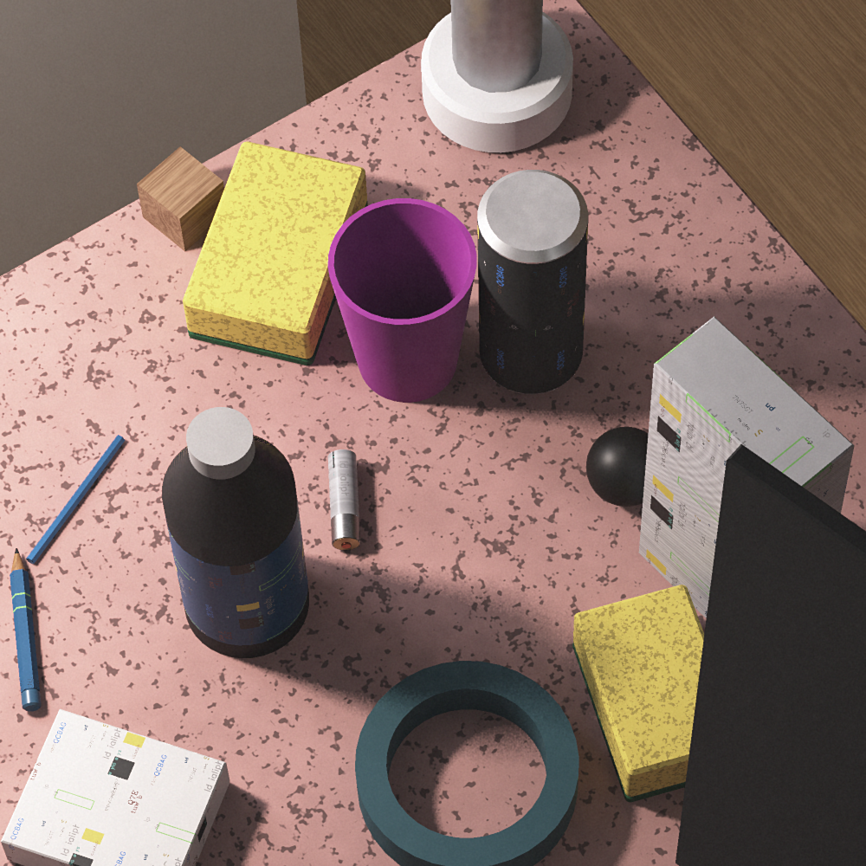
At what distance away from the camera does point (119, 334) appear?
1.63 m

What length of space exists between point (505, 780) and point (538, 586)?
10.4 centimetres

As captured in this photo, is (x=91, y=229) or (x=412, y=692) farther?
(x=91, y=229)

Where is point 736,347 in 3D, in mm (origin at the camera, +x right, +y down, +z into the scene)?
(135, -38, 1401)

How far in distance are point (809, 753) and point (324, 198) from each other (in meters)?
0.56

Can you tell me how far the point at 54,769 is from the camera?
4.873 feet

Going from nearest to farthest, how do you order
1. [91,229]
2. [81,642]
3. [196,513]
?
[196,513] < [81,642] < [91,229]

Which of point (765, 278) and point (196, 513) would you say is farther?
point (765, 278)

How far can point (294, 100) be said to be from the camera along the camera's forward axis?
230.7 centimetres

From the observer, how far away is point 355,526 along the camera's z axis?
1.56m

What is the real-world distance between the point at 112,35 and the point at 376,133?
0.48 metres

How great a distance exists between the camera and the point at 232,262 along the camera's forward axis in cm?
160.8

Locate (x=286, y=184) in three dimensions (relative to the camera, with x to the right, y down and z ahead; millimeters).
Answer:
(-76, -129, 1630)

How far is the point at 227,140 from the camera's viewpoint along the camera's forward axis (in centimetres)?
229.5

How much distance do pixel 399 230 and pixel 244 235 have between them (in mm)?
93

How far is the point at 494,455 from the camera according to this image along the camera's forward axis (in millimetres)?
1591

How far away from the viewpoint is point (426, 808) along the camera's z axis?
149.8 cm
